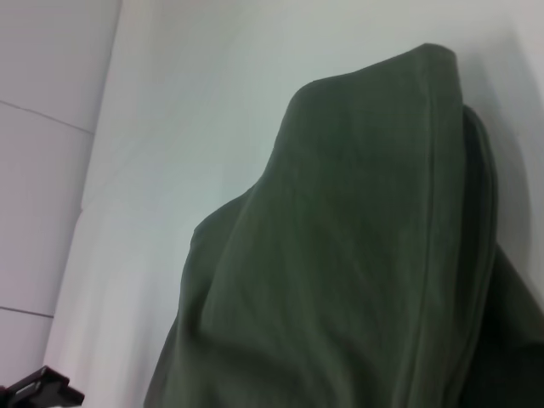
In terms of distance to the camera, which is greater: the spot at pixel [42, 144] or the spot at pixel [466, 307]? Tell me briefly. I'd go with the spot at pixel [42, 144].
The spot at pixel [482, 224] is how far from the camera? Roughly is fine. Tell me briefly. That's 22 centimeters.
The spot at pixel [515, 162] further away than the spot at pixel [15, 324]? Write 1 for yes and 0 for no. 0
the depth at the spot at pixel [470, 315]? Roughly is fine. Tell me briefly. 21 centimeters or so.
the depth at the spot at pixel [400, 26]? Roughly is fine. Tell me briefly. Somewhere near 32 centimeters.
